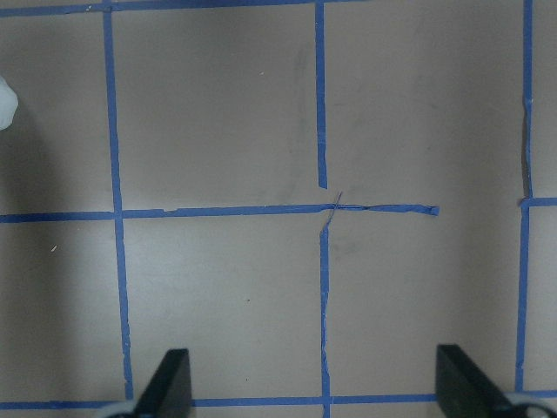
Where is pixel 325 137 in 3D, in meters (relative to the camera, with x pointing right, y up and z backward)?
(0.054, 0.086, -0.475)

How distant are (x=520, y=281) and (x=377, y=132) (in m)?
0.252

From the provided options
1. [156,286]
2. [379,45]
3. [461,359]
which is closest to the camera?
[461,359]

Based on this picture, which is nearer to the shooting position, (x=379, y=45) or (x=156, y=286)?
(x=379, y=45)

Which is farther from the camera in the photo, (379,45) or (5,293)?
(5,293)

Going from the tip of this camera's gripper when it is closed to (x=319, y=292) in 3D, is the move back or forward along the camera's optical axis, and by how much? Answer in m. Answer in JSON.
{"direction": "forward", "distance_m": 0.334}

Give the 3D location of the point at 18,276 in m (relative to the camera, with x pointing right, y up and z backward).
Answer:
(-0.321, -0.081, -0.495)

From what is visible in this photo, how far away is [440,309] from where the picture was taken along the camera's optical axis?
49.5cm

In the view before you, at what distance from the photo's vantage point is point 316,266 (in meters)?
0.491

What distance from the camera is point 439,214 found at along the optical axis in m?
0.483

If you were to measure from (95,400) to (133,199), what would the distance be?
0.859 feet

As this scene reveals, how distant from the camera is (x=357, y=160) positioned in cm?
47.7

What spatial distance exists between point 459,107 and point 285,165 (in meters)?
0.215

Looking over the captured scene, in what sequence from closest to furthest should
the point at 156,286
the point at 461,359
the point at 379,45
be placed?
the point at 461,359
the point at 379,45
the point at 156,286

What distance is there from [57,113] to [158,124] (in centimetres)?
12.1

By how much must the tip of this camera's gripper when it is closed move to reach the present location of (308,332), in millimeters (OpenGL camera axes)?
(24, -93, -339)

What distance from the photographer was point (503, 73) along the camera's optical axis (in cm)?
46.5

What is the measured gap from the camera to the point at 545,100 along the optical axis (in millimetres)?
468

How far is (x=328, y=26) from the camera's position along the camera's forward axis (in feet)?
1.515

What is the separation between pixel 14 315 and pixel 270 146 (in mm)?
380

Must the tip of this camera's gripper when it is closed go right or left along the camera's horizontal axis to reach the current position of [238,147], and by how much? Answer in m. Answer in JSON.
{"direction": "left", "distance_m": 0.061}

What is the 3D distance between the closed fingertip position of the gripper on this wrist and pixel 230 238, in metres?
0.336

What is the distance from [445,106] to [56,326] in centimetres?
54.1

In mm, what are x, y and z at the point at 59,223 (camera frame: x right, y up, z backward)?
(-266, -16, -487)

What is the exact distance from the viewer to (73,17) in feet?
1.518

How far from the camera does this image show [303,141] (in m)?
0.476
